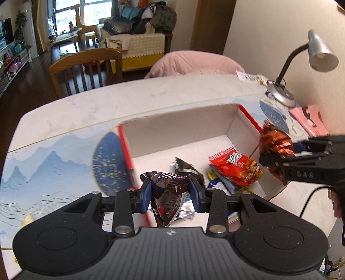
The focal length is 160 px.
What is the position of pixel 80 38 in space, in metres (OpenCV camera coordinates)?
(-2.232, -2.605, 2.881)

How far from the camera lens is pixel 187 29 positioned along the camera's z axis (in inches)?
69.43

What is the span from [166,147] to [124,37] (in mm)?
1698

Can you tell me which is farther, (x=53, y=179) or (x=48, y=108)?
(x=48, y=108)

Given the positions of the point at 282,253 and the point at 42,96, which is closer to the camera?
the point at 282,253

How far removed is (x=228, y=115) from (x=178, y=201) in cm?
29.8

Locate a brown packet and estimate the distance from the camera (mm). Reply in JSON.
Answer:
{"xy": [168, 193], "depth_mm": 133}

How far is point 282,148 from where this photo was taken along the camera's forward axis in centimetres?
18.6

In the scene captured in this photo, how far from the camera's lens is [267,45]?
75.8 centimetres

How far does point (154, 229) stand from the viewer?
6.1 centimetres

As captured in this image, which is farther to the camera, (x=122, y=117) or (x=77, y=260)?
(x=122, y=117)

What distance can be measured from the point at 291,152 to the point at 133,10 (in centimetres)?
355.2

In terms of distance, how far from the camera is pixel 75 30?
247.6cm

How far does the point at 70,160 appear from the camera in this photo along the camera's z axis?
0.331 m

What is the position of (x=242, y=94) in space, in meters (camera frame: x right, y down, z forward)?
(0.297, -0.204, 0.601)

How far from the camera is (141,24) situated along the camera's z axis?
1642 mm

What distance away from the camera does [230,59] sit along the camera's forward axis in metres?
0.755

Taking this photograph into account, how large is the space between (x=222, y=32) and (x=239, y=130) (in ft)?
7.864
